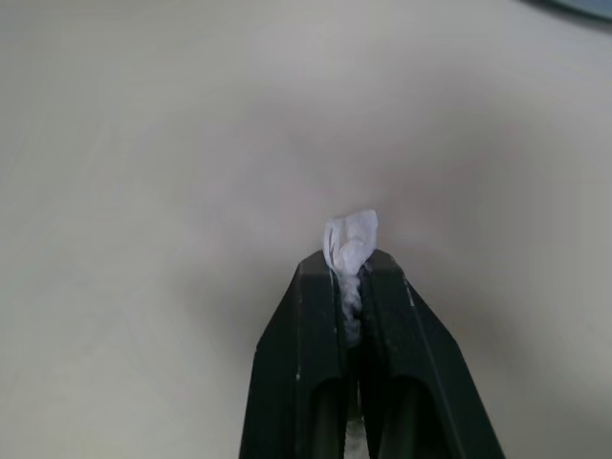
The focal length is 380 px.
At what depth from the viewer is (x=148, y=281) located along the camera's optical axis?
110mm

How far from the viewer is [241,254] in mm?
110

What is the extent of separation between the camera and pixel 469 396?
5.7cm

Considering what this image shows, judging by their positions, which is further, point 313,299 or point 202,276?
point 202,276

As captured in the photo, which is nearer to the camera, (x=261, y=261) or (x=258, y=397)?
(x=258, y=397)

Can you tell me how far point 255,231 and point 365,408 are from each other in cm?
5.9

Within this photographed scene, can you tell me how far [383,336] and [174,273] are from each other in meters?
0.07

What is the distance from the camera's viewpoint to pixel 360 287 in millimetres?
77

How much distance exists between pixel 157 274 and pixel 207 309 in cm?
1.8

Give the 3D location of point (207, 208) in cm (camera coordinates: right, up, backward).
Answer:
(-2.9, 0.6, -11.6)

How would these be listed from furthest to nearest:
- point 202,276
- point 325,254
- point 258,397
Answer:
point 202,276
point 325,254
point 258,397

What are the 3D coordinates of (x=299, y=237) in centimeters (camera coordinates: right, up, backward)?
(-0.1, -0.3, -11.0)

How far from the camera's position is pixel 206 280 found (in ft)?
0.35

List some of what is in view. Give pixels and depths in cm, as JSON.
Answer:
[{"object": "small white paper wad", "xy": [350, 238], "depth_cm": 8.9}]

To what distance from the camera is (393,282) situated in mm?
72

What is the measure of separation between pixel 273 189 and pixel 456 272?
5.8cm

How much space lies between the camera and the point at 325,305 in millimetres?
68

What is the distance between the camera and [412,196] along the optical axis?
11.1 centimetres
